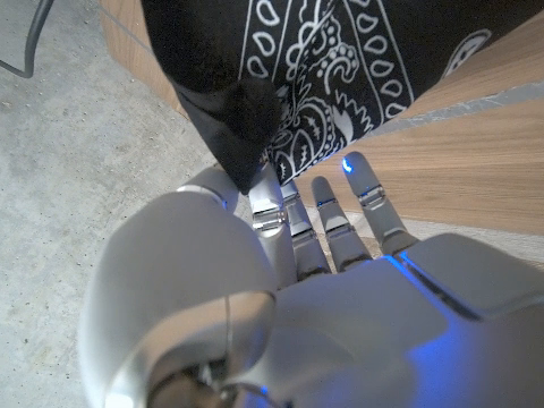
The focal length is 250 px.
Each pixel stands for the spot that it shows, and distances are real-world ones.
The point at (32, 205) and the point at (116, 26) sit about 46.4 centimetres from each other.
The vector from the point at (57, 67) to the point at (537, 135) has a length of 95.5 centimetres.
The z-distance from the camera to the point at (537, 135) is 26.9 centimetres.
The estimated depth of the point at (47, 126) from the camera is 64.7 centimetres.
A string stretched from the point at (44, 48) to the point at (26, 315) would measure 63.6 centimetres.
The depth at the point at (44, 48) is 64.0 centimetres.
